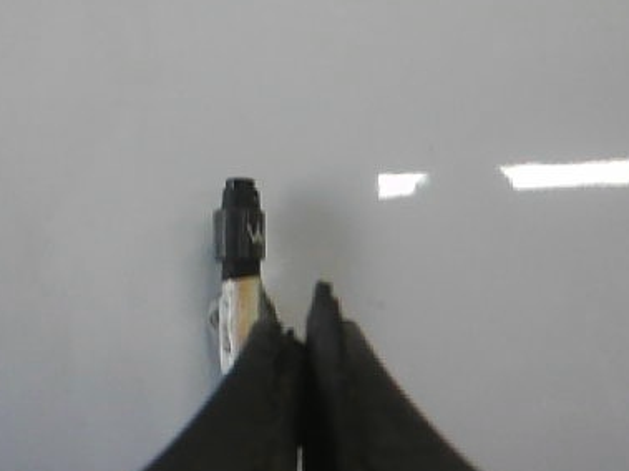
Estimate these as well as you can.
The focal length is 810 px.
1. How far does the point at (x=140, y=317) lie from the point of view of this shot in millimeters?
366 millimeters
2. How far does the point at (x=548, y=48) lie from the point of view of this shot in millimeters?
363 millimeters
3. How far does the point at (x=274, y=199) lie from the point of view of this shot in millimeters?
366 millimeters
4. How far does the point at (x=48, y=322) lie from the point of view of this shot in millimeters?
366 millimeters
